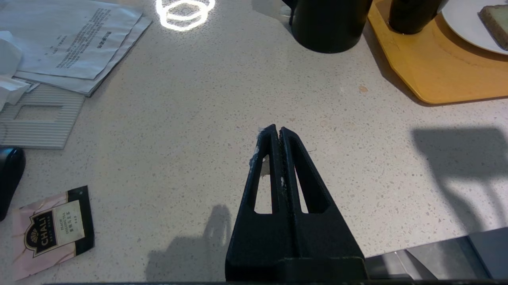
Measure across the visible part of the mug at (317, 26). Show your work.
Actual size: about 12.6 cm
Edges: (291, 26), (363, 26)
Size in pixels = 363 - 291 = 72 px
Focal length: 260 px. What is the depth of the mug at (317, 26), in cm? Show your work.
Depth = focal length * actual size / size in pixels = 260 * 12.6 / 72 = 45.5 cm
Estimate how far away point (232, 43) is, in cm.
48.2
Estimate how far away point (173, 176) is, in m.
0.36
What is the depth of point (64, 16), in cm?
51.4
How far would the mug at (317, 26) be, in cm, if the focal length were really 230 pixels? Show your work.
Depth = focal length * actual size / size in pixels = 230 * 12.6 / 72 = 40.2 cm
